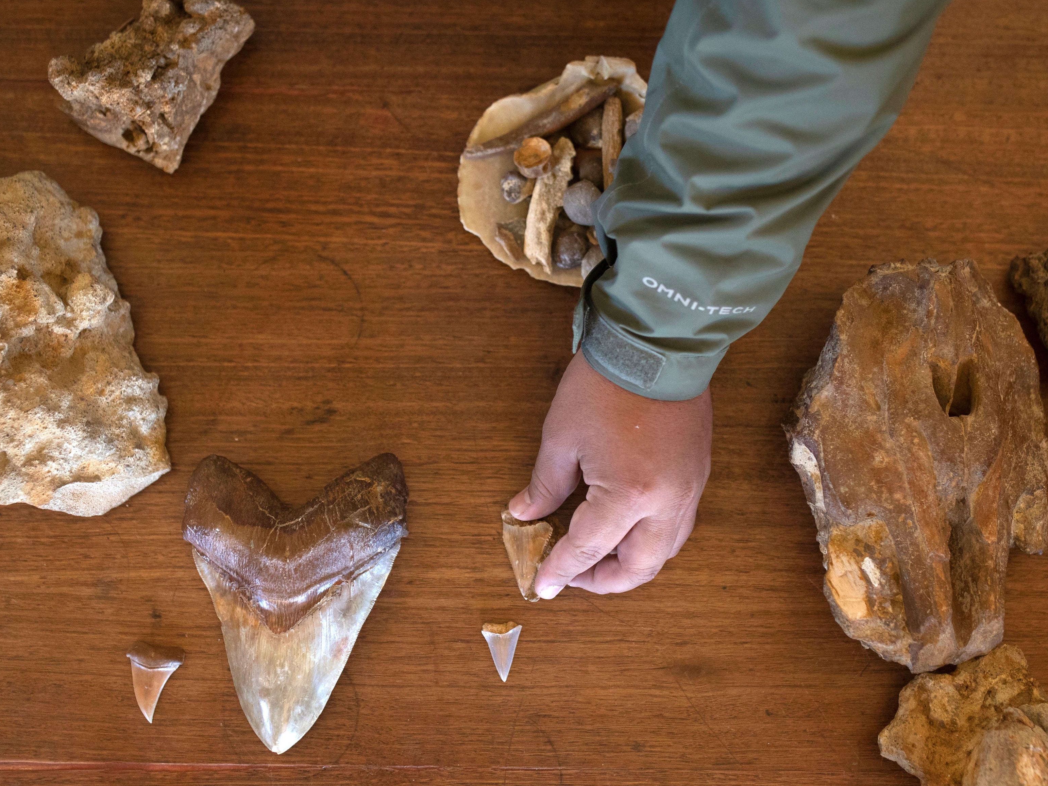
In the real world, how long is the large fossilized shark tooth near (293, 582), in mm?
136 millimetres
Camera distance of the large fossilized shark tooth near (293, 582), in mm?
552 millimetres
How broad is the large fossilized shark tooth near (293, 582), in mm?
92 millimetres
